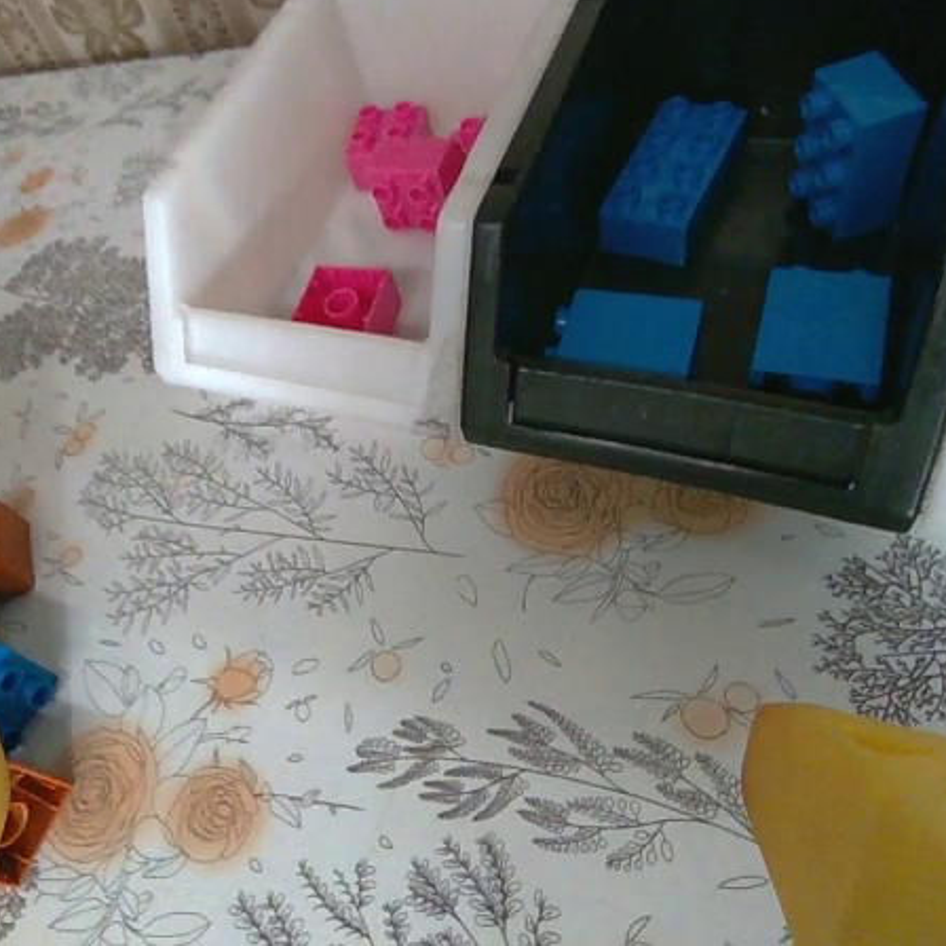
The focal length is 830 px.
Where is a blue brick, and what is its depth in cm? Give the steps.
Pixel: (657, 205)
Edges: (630, 159), (712, 198)
Size in pixels = sqrt((712 - 630)**2 + (198 - 159)**2) = 91 px
Physical size ~ 3.2 cm
Depth = focal length * physical size / size in pixels = 830 * 3.2 / 91 = 29.2 cm
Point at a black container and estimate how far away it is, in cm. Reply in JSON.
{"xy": [699, 17], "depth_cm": 28.4}
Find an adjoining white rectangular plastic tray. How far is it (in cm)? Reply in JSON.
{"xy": [455, 32], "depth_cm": 33.0}
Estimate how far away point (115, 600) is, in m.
0.291
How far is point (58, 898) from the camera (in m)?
0.239
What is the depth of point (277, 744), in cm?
24.5
